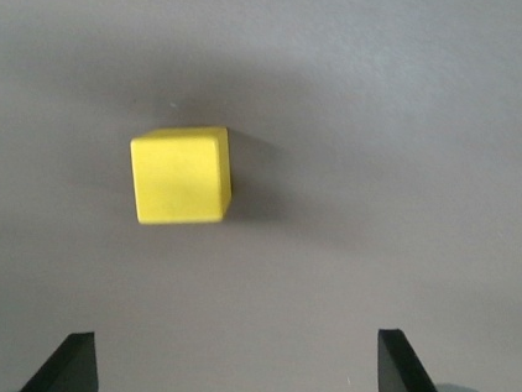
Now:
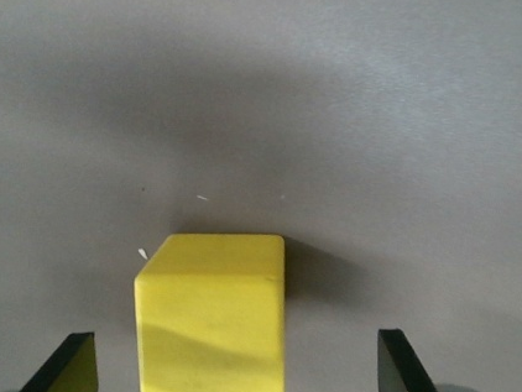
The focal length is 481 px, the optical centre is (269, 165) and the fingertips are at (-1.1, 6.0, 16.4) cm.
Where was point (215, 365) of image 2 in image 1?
[181, 194]
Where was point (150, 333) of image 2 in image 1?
[141, 175]
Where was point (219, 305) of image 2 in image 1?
[184, 156]
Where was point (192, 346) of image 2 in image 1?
[167, 183]
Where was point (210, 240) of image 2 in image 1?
[179, 128]
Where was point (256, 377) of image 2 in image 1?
[206, 200]
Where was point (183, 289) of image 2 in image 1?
[162, 147]
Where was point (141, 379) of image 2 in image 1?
[137, 205]
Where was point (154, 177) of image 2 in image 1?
[141, 93]
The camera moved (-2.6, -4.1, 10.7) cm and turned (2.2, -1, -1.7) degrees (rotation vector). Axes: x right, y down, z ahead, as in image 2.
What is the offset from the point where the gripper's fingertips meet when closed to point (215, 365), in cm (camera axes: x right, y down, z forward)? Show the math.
Match in image 1: (181, 194)
Lens distortion: small
Corrected for the turn = (181, 194) rotated by (-2.2, 1, 1.7) degrees = (188, 210)
Parallax in y = 210 - 365 = -155 px
Pixels from centre = 210 - 165 = 45 px
Depth = (focal length × move down - pixels from centre × move ahead) / parallax = (481 × (-4.1) - 45 × 10.7) / (-155) = (-1972.1 - 481.5) / (-155) = -2453.6 / (-155) = 15.8 cm
Right of the camera = (x - centre x) × depth / focal length = (215 - 269) × 15.8 / 481 = -1.8 cm
Down from the camera = (y - centre y) × depth / focal length = (365 - 165) × 15.8 / 481 = 6.6 cm
From the fingertips = (right, down, depth) - fingertips = (-1.8, 6.6, 15.8) - (-1.1, 6.0, 16.4) = (-0.7, 0.6, -0.6) cm
Would closing now pinch that exact spot? yes
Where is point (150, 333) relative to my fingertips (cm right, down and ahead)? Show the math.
Match in image 1: (141, 175)
Lens distortion: small
Corrected for the turn = (141, 175) rotated by (-2.2, 1, 1.7) degrees = (149, 190)
Parallax in y = 190 - 333 = -143 px
Pixels from centre = 190 - 165 = 25 px
Depth = (focal length × move down - pixels from centre × move ahead) / parallax = (481 × (-4.1) - 25 × 10.7) / (-143) = (-1972.1 - 267.5) / (-143) = -2239.6 / (-143) = 15.7 cm
Right of the camera = (x - centre x) × depth / focal length = (150 - 269) × 15.7 / 481 = -3.9 cm
Down from the camera = (y - centre y) × depth / focal length = (333 - 165) × 15.7 / 481 = 5.5 cm
From the fingertips = (right, down, depth) - fingertips = (-3.9, 5.5, 15.7) - (-1.1, 6.0, 16.4) = (-2.8, -0.5, -0.7) cm
Would closing now pinch that exact spot? maybe
